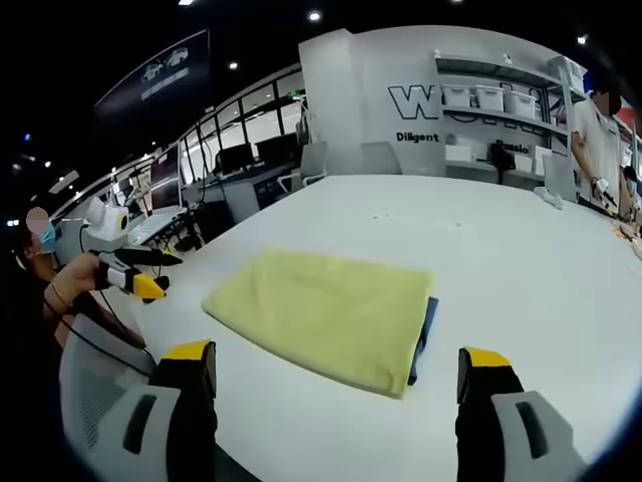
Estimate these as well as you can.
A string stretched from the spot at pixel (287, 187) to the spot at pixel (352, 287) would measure 223 centimeters.
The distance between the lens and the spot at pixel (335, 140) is 241 centimeters.
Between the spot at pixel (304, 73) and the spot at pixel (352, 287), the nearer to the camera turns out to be the spot at pixel (352, 287).
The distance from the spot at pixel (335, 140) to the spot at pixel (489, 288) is 260 centimeters.
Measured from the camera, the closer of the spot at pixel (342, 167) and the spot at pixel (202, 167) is the spot at pixel (342, 167).
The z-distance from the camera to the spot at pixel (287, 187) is 234 centimeters.
